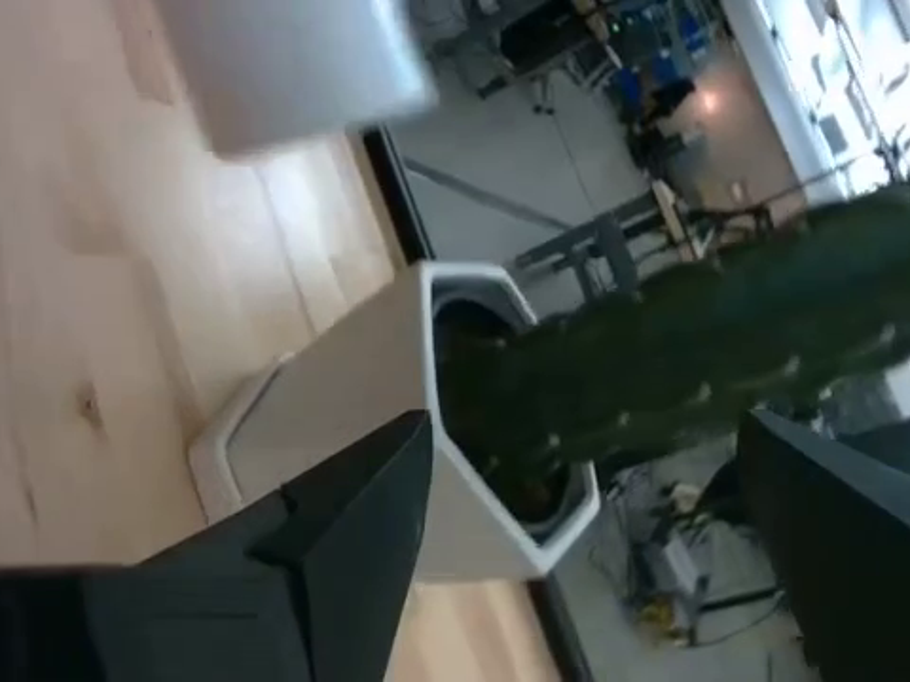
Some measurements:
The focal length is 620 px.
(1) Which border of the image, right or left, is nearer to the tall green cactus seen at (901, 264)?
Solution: right
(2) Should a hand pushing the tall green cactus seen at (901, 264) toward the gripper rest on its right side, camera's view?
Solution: yes
